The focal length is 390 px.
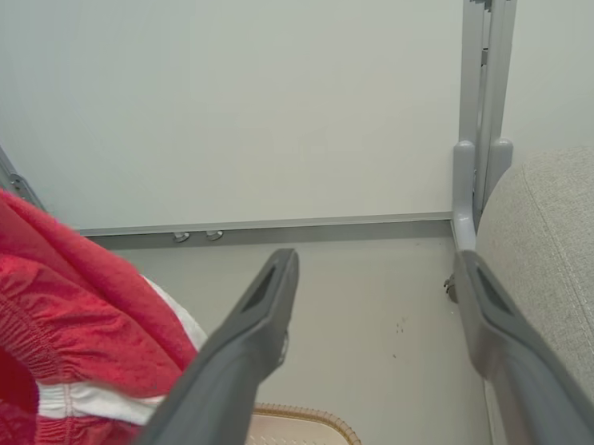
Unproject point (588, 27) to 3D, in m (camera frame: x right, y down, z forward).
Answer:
(0.451, -0.307, 0.543)

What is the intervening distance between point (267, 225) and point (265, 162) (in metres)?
0.158

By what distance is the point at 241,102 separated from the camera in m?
0.749

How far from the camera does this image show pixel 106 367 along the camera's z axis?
0.725 feet

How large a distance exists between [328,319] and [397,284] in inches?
5.97

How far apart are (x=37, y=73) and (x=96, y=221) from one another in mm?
338

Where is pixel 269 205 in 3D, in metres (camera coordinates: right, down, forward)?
(-0.058, -0.036, 0.872)

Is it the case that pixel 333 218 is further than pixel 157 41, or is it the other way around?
pixel 333 218

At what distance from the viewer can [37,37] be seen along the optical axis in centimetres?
75.8

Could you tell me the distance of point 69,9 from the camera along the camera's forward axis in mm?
718

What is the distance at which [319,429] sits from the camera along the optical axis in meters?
0.421

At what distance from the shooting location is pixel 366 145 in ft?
2.441

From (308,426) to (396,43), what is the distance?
22.69 inches

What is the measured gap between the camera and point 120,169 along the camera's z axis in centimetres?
89.3

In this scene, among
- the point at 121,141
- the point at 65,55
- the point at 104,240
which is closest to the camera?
the point at 65,55

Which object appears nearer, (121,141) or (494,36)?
(494,36)

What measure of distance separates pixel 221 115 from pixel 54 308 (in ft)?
2.012

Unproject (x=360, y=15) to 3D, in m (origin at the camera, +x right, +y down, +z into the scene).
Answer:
(0.101, -0.332, 0.620)

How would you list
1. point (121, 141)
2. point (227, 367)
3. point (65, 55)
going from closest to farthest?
1. point (227, 367)
2. point (65, 55)
3. point (121, 141)

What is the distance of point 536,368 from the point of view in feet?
0.210

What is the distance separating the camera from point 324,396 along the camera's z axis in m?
0.597

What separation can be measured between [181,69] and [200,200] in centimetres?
27.9

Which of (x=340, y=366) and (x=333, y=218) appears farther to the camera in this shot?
(x=333, y=218)
